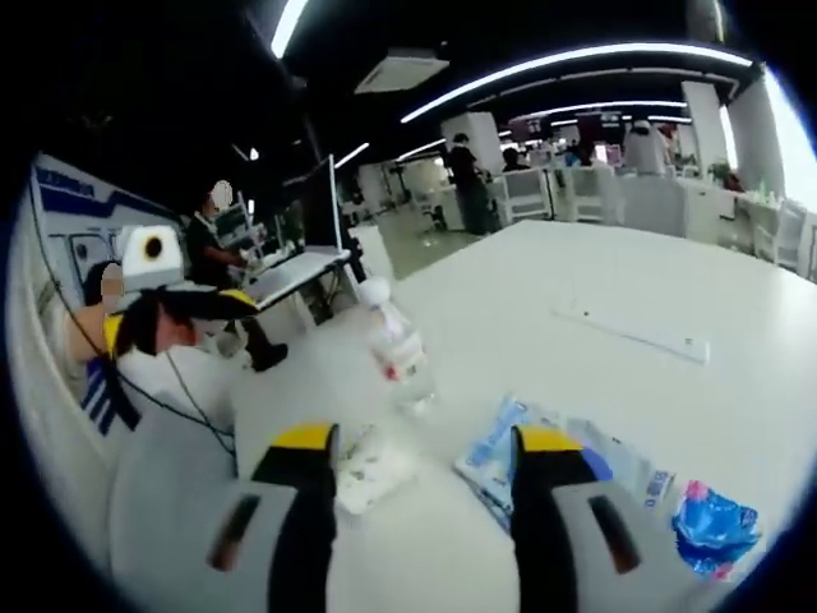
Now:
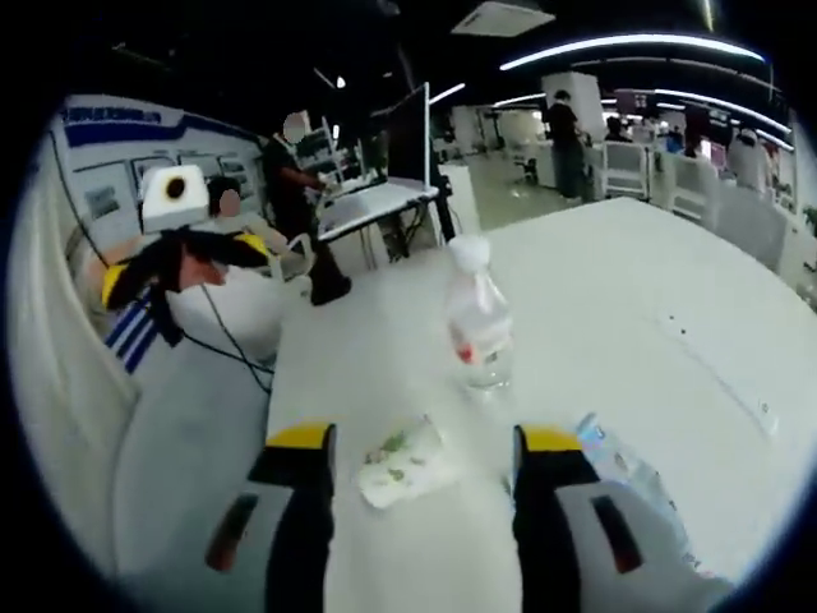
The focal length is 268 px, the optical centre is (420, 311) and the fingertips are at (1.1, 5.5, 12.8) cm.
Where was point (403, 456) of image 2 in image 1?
[359, 458]
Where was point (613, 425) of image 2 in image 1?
[534, 399]
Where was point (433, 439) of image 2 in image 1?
[380, 438]
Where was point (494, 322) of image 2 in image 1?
[405, 339]
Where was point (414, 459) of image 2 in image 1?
[368, 458]
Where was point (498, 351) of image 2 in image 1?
[416, 364]
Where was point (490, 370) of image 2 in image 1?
[415, 384]
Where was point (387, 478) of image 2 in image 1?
[351, 479]
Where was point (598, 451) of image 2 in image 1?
[523, 420]
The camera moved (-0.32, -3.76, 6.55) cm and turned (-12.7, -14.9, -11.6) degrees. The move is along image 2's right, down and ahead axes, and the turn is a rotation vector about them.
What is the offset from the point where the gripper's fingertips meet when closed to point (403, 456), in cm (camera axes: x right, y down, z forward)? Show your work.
Match in image 1: (359, 458)
Lens distortion: large, but it has little effect on this depth
With the camera's turn undone = (359, 458) rotated by (12.7, 14.9, 11.6) degrees = (412, 378)
Shift in y = 378 − 456 = -78 px
Pixels from centre = 378 − 311 = 67 px
Depth = (focal length × move down − pixels from centre × move ahead) ÷ shift = (268 × (-3.76) − 67 × 6.55) ÷ (-78) = (-1007.68 − 438.85) ÷ (-78) = -1446.53 ÷ (-78) = 18.5 cm
Right of the camera ≈ -1.4 cm
Down from the camera ≈ 11.2 cm
Offset = (right, down, depth) − fingertips = (-1.4, 11.2, 18.5) − (1.1, 5.5, 12.8) = (-2.5, 5.7, 5.7) cm
Would the fingertips close on that exact spot? no
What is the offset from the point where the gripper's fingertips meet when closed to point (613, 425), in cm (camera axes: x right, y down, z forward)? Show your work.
Match in image 1: (534, 399)
Lens distortion: too large to triangulate
Depth by eye ≈ 19.9 cm
Right of the camera ≈ 19.3 cm
Down from the camera ≈ 11.5 cm
Offset = (right, down, depth) − fingertips = (19.3, 11.5, 19.9) − (1.1, 5.5, 12.8) = (18.2, 6.0, 7.1) cm
Would the fingertips close on that exact spot? no
